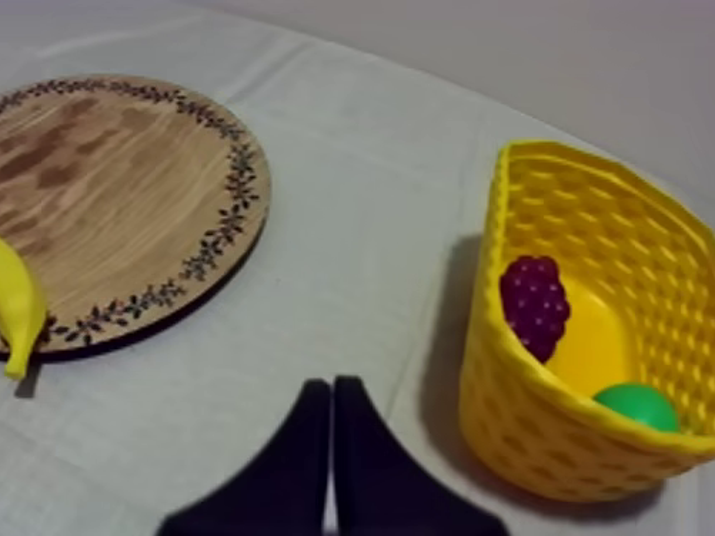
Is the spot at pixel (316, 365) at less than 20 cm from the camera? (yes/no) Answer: No.
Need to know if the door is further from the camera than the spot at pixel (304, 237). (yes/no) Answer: I don't see the door anywhere in the frame.
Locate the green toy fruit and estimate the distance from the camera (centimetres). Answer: (637, 402), 27.0 cm
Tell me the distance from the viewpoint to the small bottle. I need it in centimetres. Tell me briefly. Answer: The camera can't see the small bottle from here.
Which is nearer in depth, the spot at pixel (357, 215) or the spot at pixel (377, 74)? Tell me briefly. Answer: The nearer one is the spot at pixel (357, 215).
